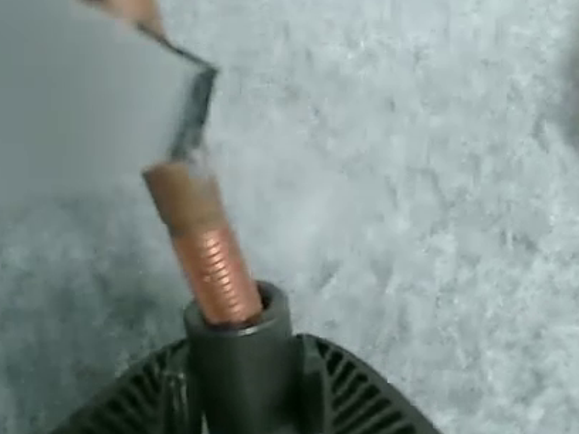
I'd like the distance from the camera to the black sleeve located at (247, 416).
approximately 4.4 inches
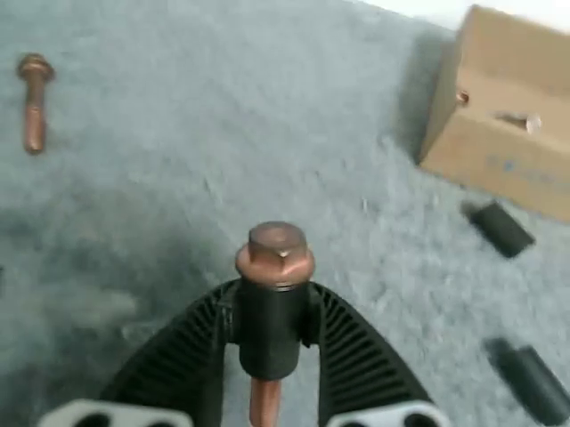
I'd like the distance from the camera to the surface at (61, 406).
approximately 6.2 inches
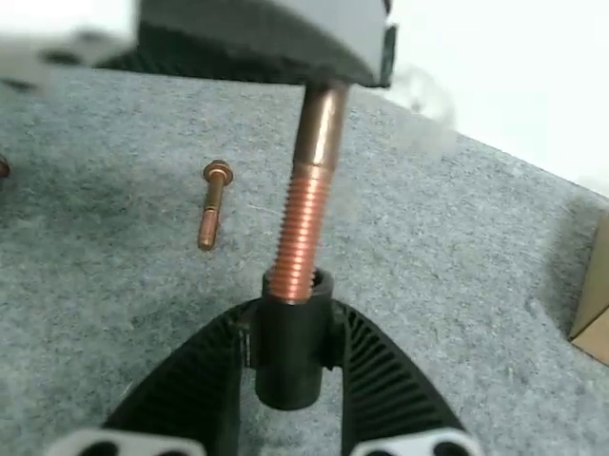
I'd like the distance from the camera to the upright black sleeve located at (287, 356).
approximately 4.5 inches
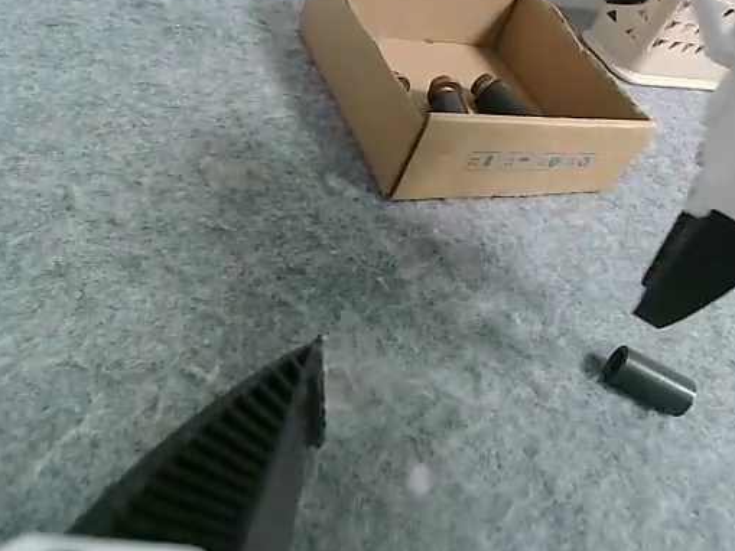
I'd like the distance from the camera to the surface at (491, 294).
approximately 11.8 inches
